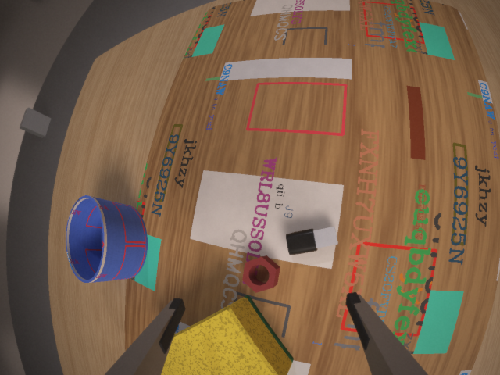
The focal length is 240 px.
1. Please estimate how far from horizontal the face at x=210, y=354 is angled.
~0 deg
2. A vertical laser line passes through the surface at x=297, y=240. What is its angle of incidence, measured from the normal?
~2 deg
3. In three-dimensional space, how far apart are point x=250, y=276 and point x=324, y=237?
~0.07 metres
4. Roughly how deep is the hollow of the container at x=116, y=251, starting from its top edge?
~0.05 metres
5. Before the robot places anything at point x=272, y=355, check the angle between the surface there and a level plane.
~90 deg
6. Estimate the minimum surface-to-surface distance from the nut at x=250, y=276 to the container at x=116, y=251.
~0.12 metres
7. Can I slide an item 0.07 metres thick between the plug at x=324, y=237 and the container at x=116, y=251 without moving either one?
yes
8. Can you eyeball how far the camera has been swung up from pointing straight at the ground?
~24 deg
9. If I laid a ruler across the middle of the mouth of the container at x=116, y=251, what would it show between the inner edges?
~0.08 metres
